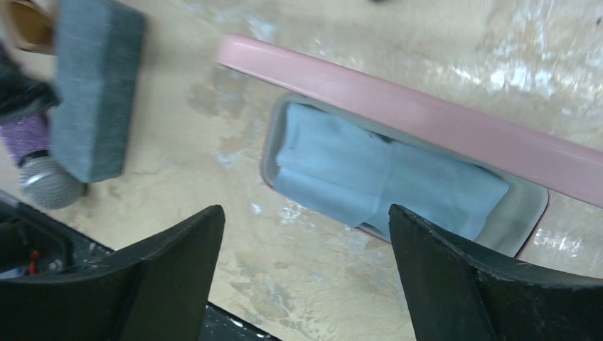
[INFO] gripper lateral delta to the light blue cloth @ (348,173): Right by 2.9cm
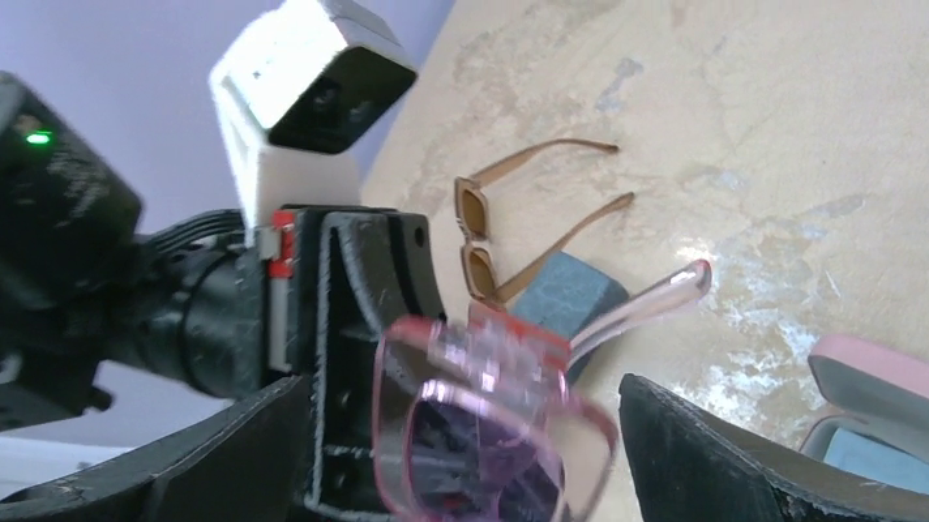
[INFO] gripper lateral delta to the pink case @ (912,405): Right by 18.6cm
